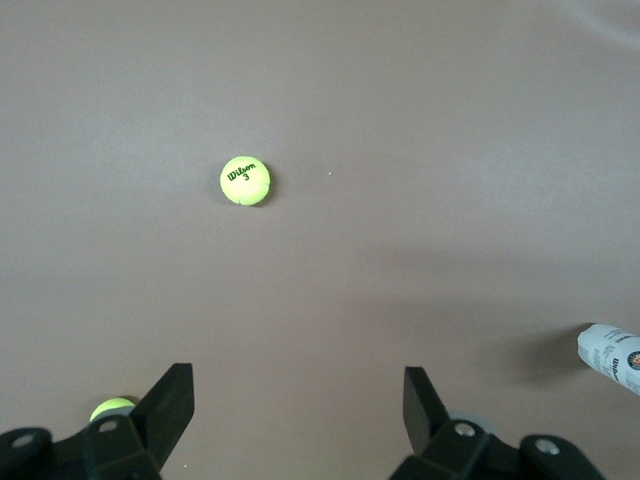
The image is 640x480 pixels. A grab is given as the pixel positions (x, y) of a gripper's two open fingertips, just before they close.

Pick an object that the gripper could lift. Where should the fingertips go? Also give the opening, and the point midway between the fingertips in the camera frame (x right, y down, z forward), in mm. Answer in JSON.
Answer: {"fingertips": [[238, 210], [253, 151]], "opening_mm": 86, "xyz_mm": [-109, -90, 549]}

